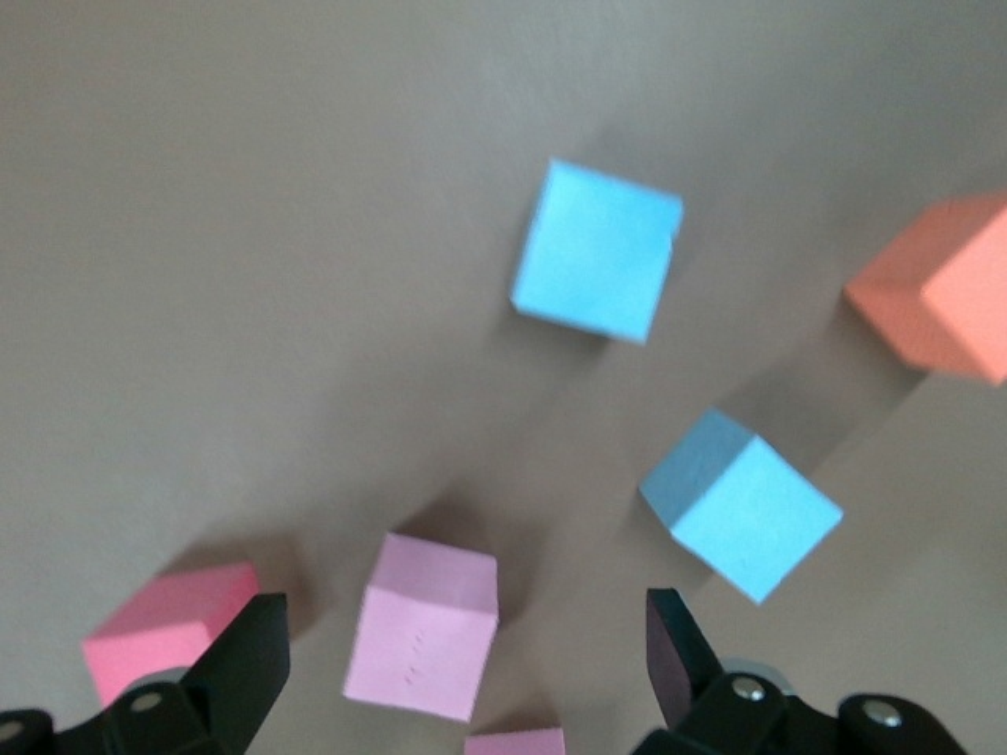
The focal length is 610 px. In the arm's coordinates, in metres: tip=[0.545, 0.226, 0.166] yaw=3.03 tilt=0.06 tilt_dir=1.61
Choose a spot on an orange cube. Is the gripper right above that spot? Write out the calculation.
Orange cube: pixel (944, 307)
Going straight down, the gripper lands at: (481, 434)
Error right in the picture: about 0.207 m
Error up in the picture: about 0.069 m
Picture right, in the arm's axes = (cos(yaw), sin(yaw)) = (cos(3.03), sin(3.03)) = (-0.994, 0.111)
Picture up, in the arm's axes = (-sin(yaw), cos(yaw)) = (-0.111, -0.994)
Move = error right * picture right + error up * picture up = 0.207 * (-0.994, 0.111) + 0.069 * (-0.111, -0.994) = (-0.213, -0.046) m
Goal = tip + move = (0.545, 0.226) + (-0.213, -0.046) = (0.332, 0.180) m
Distance to move = sqrt((-0.213)^2 + (-0.046)^2) = 0.218 m
Lined up (within 0.02 m)? 0.218 >= 0.02, so no
